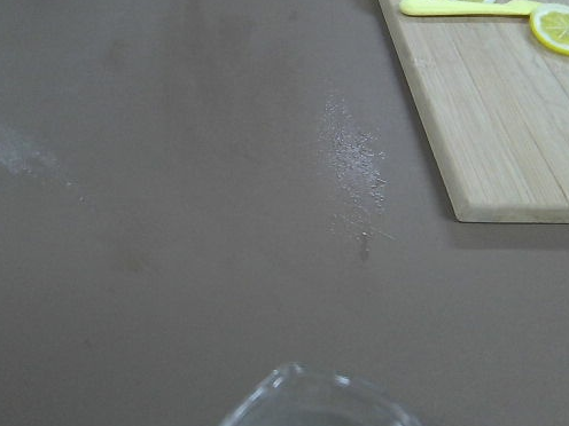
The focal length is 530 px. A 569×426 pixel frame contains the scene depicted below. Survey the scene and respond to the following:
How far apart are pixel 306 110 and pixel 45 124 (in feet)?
0.594

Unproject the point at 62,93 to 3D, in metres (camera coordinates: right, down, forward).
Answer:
(-0.159, -0.086, 0.372)

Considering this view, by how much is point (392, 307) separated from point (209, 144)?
0.521ft

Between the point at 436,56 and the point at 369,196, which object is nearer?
the point at 369,196

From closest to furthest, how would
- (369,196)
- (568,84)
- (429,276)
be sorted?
(429,276) < (369,196) < (568,84)

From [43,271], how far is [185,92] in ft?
0.562

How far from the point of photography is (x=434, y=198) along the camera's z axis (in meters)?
0.340

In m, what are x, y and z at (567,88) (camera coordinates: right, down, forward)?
(0.211, -0.093, 0.404)

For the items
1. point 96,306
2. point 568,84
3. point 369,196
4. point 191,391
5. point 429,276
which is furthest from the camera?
point 568,84

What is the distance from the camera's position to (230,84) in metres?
0.397

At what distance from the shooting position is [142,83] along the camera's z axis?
388 millimetres

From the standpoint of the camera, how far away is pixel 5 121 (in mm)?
347

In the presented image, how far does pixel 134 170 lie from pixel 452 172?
200mm

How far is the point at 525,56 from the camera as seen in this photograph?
1.399 feet

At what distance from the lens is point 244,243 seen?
0.302 m

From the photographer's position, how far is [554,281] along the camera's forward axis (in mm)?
307

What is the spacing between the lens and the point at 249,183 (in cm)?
33.2

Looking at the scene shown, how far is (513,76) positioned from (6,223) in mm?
366

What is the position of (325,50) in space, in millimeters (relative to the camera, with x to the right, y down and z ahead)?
(33, -134, 437)

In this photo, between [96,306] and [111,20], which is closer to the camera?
[96,306]

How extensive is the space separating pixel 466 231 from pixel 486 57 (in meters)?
0.171

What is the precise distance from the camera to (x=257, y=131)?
365 mm

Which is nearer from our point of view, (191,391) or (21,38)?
(191,391)
